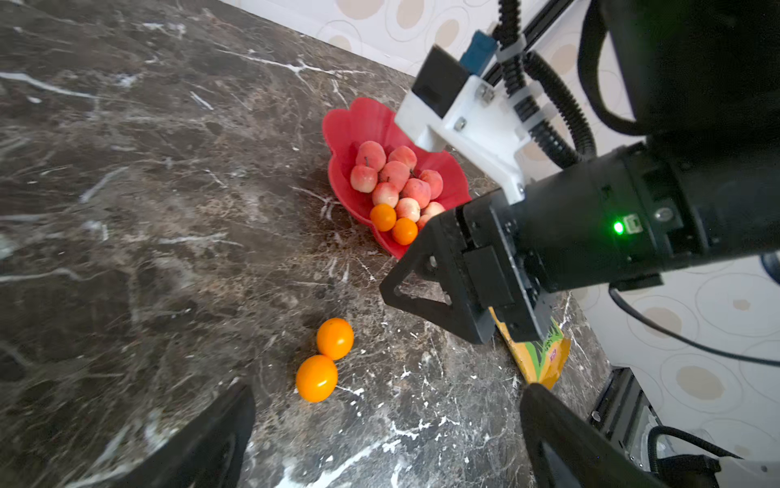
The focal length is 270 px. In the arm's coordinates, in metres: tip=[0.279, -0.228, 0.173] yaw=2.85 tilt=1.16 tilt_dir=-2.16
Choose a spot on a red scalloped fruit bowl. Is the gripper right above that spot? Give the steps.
Red scalloped fruit bowl: pixel (337, 127)
Going straight down, the gripper lands at: (270, 423)
Offset right in the image ≈ 0.003 m
Offset up in the image ≈ 0.289 m
Image right, in the arm's axes = (cos(yaw), sin(yaw)) = (cos(2.85), sin(2.85)) = (-0.958, 0.287)
Image up, in the arm's axes = (-sin(yaw), cos(yaw)) = (-0.287, -0.958)
Move = offset right × image right + offset up × image up = 0.003 × (-0.958, 0.287) + 0.289 × (-0.287, -0.958) = (-0.086, -0.276) m
Target = tip + move = (0.279, -0.228) + (-0.086, -0.276) = (0.193, -0.504) m
Distance to move = √((-0.086)² + (-0.276)²) = 0.289 m
Lined up (within 0.02 m)? 0.289 ≥ 0.02, so no
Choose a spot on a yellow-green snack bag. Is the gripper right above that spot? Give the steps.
Yellow-green snack bag: pixel (544, 359)
Going straight down, the gripper lands at: (270, 423)
Offset right in the image ≈ 0.366 m
Offset up in the image ≈ 0.081 m
Image right, in the arm's axes = (cos(yaw), sin(yaw)) = (cos(2.85), sin(2.85)) = (-0.958, 0.287)
Image up, in the arm's axes = (-sin(yaw), cos(yaw)) = (-0.287, -0.958)
Move = offset right × image right + offset up × image up = 0.366 × (-0.958, 0.287) + 0.081 × (-0.287, -0.958) = (-0.374, 0.027) m
Target = tip + move = (0.279, -0.228) + (-0.374, 0.027) = (-0.095, -0.201) m
Distance to move = √((-0.374)² + 0.027²) = 0.375 m
Lined up (within 0.02 m)? 0.375 ≥ 0.02, so no
